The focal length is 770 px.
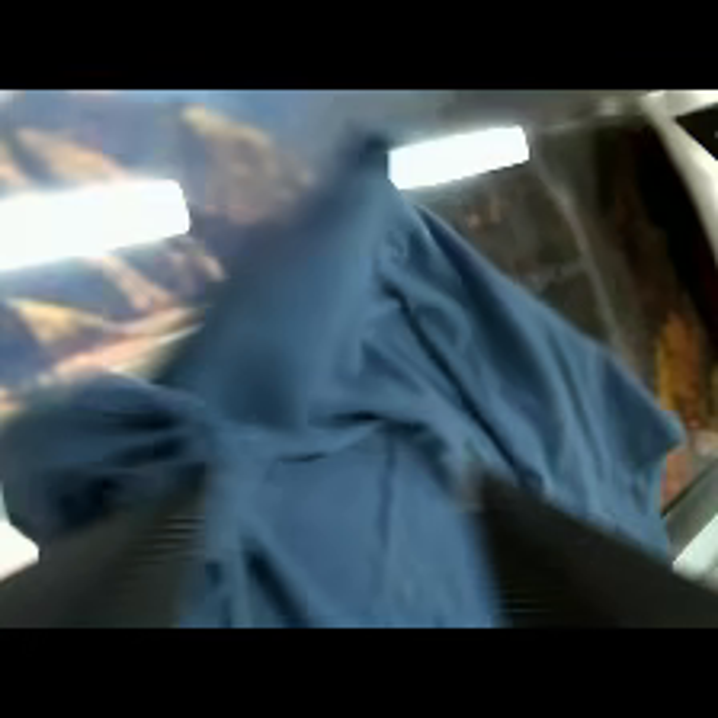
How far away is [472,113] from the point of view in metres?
0.59

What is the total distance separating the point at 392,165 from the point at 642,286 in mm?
331

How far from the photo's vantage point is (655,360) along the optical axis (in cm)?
73.6

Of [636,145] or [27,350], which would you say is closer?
[27,350]

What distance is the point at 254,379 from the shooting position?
0.41 m

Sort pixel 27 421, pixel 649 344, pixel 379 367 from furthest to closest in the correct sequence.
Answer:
pixel 649 344 > pixel 379 367 > pixel 27 421

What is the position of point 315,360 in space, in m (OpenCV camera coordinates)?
(-0.011, -0.006, 0.438)

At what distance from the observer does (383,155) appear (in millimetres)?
522

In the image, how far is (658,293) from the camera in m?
0.75

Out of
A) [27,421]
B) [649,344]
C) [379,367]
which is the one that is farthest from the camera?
[649,344]

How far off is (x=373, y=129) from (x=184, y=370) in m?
0.23

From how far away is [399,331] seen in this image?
0.51m

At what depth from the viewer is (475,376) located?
552 millimetres

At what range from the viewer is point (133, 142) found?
404 millimetres

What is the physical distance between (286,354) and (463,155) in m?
0.25

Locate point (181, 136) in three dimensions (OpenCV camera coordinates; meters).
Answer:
(-0.085, -0.129, 0.422)

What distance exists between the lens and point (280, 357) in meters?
0.42

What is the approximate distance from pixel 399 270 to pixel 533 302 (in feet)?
0.46

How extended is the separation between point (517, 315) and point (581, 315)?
128 mm

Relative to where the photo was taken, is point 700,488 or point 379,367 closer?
point 379,367

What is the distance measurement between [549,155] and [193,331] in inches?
15.40

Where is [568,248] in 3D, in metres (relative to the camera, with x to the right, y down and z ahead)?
(0.201, -0.106, 0.662)

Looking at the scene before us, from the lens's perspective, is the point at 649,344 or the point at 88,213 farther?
the point at 649,344
